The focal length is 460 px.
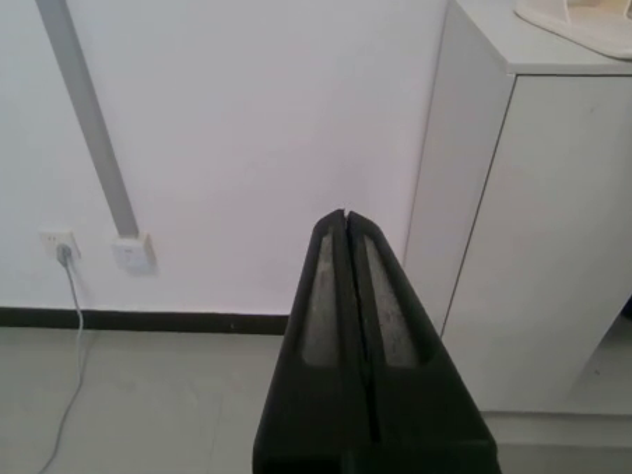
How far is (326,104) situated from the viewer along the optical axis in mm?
627

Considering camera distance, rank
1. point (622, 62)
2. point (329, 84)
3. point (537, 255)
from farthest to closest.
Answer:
1. point (329, 84)
2. point (537, 255)
3. point (622, 62)

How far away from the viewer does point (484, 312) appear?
549 millimetres

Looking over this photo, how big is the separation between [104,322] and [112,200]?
30.6cm

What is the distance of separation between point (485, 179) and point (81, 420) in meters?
0.770

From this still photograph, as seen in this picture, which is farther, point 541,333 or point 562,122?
point 541,333

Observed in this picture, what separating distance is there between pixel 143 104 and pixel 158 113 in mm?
23

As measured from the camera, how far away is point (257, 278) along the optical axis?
824 millimetres

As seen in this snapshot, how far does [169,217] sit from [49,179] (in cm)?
18.7

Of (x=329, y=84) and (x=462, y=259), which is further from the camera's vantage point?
(x=329, y=84)

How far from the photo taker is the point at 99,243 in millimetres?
769

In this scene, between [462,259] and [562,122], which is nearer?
[562,122]

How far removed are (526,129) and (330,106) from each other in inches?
11.71

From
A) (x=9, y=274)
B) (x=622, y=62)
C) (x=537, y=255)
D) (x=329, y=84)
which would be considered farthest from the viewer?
(x=9, y=274)

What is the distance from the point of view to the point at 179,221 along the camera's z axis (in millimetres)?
742

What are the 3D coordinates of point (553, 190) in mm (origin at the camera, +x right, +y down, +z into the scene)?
(225, -44, 436)

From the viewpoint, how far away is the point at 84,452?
0.745 meters

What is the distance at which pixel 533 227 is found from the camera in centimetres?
46.3

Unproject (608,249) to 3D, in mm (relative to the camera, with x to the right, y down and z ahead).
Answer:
(312, 13, 486)

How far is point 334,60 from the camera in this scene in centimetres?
59.4

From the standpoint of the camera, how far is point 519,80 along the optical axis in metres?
0.367

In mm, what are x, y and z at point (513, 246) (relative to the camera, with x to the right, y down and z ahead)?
(207, 10, 480)

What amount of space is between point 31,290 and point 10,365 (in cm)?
15.4
